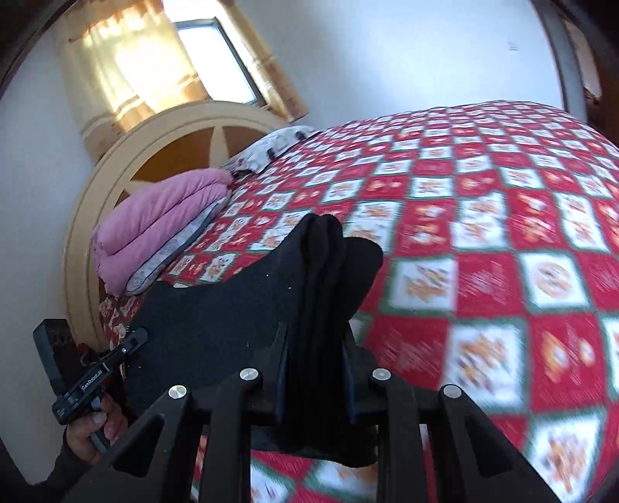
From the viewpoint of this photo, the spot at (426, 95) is 146.1 cm away.
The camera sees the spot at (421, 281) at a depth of 25.2 cm.
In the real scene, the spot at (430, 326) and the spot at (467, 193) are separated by 27.3 cm, point to point.
